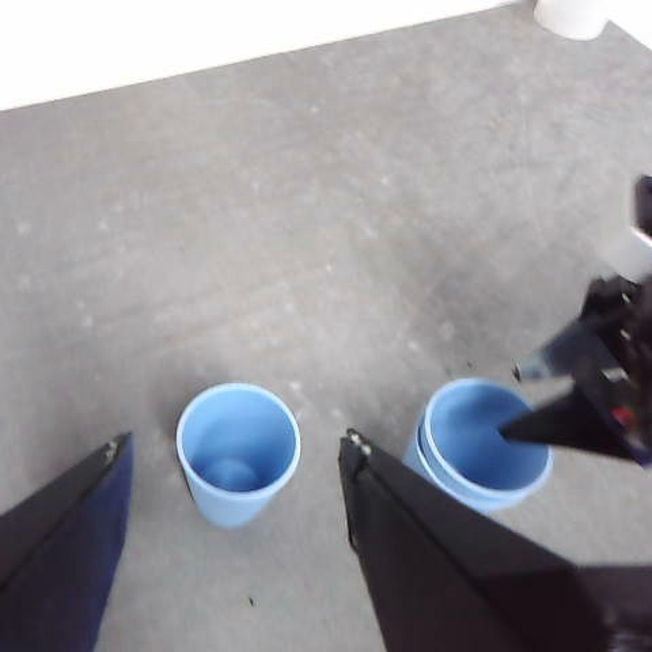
Query: Operator question: is the nested cups at pixel (481,442) to the gripper's left in this view? Write 1 for yes and 0 for no. (Use "unknown" if it's out of view.)
Result: 0
